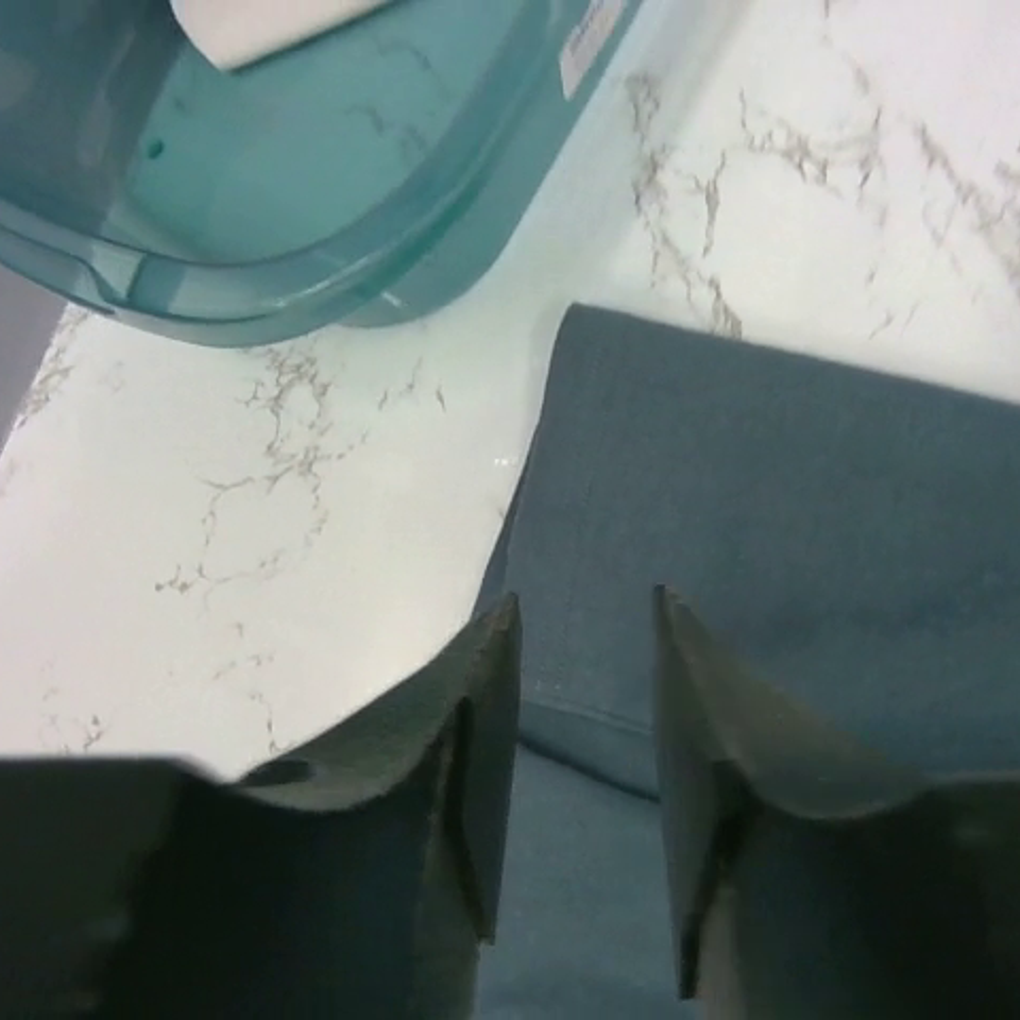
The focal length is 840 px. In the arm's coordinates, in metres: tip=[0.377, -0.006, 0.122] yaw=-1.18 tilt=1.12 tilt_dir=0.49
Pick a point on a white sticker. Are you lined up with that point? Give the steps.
White sticker: pixel (583, 47)
Spot straight below the gripper: (661, 655)
Gap right in the picture ≈ -0.014 m
Gap up in the picture ≈ 0.181 m
Picture right, in the arm's axes = (cos(yaw), sin(yaw)) = (cos(-1.18), sin(-1.18)) = (0.381, -0.925)
Picture up, in the arm's axes = (-sin(yaw), cos(yaw)) = (0.925, 0.381)
Move = gap right × picture right + gap up × picture up = -0.014 × (0.381, -0.925) + 0.181 × (0.925, 0.381) = (0.162, 0.082) m
Goal = tip + move = (0.377, -0.006) + (0.162, 0.082) = (0.539, 0.076) m
Distance to move = √(0.162² + 0.082²) = 0.182 m
Lined up (within 0.02 m)? 0.182 ≥ 0.02, so no
